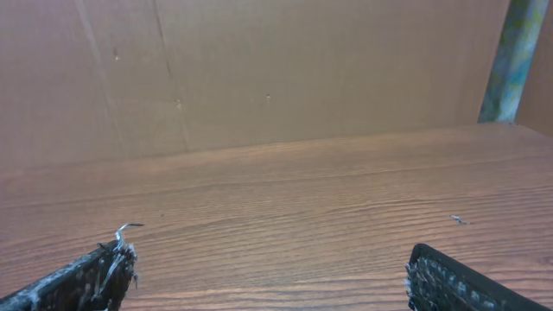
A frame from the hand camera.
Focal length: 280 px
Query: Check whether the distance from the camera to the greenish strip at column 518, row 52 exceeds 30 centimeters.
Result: yes
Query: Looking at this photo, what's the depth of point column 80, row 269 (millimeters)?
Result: 71 millimeters
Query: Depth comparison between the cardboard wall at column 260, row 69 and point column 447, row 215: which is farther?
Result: the cardboard wall at column 260, row 69
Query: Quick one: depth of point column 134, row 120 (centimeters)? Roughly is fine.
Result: 61 centimeters
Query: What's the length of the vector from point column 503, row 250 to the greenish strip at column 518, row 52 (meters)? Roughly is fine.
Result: 0.47 meters
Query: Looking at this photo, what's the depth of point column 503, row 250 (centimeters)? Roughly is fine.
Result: 31 centimeters
